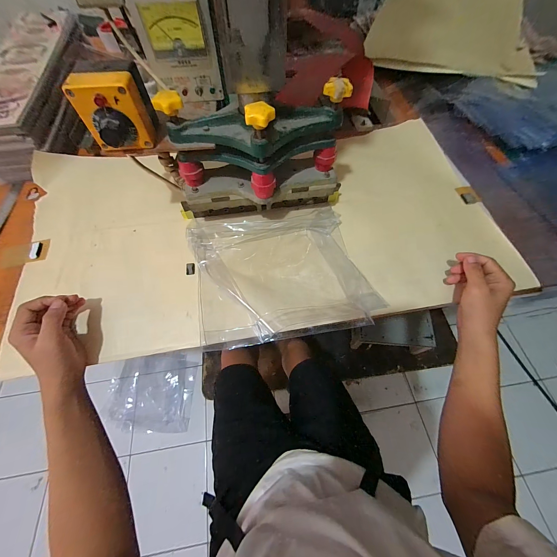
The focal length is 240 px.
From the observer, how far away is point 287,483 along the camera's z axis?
1.409 feet

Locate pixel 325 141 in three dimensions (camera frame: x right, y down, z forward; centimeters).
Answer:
(7.5, -21.8, 38.6)

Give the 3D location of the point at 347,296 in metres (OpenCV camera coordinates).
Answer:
(0.112, 0.030, 0.395)

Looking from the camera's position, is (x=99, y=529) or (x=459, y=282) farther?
(x=459, y=282)

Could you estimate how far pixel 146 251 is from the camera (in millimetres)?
460

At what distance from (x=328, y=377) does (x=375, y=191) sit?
51.4 cm

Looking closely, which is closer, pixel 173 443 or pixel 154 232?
pixel 154 232

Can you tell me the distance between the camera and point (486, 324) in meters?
0.34

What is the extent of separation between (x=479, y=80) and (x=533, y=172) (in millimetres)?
302

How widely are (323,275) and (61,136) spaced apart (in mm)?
659

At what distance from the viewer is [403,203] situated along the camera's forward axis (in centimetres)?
49.8

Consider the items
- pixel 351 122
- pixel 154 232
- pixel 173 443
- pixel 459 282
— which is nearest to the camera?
pixel 459 282

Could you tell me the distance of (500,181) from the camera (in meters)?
0.58

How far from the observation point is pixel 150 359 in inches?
45.97

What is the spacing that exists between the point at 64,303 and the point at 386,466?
50.18 inches

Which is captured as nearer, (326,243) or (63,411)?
(63,411)

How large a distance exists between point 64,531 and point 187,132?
513 millimetres

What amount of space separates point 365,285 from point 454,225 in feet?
0.81

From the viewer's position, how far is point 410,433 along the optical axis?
105.6 centimetres

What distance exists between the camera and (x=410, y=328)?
1088mm

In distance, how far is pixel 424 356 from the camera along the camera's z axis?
1103 millimetres

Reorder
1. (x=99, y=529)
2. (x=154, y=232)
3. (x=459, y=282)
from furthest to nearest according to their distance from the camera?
(x=154, y=232) > (x=459, y=282) > (x=99, y=529)

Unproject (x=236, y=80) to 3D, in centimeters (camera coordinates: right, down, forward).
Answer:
(-4.9, -22.9, 28.1)
